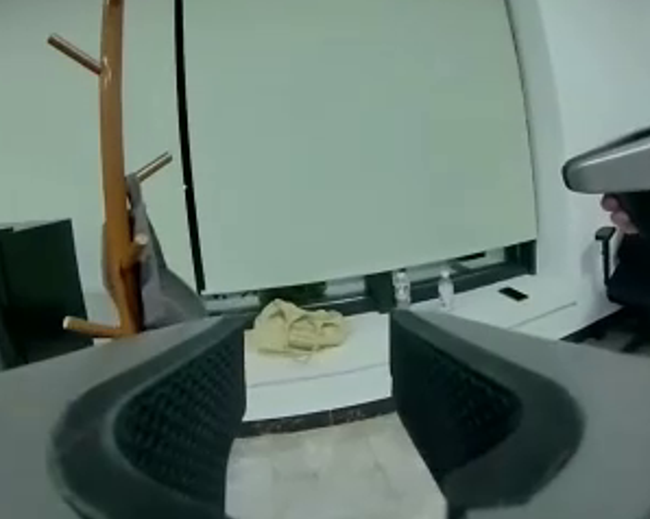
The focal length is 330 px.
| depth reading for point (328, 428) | 1.37 metres |
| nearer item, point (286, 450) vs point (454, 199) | point (286, 450) |
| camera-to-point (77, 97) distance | 1.15 metres |
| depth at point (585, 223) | 1.44 metres |
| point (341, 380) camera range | 1.35 metres |
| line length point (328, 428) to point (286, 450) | 0.19 metres |
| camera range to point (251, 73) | 1.22 metres |
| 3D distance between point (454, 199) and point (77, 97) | 1.84 metres |
